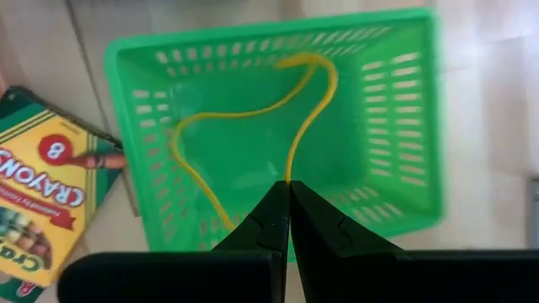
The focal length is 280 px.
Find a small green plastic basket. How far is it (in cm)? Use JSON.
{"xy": [278, 134], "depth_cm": 18.3}
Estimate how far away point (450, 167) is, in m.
0.213
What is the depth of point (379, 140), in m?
0.179
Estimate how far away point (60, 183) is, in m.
0.156
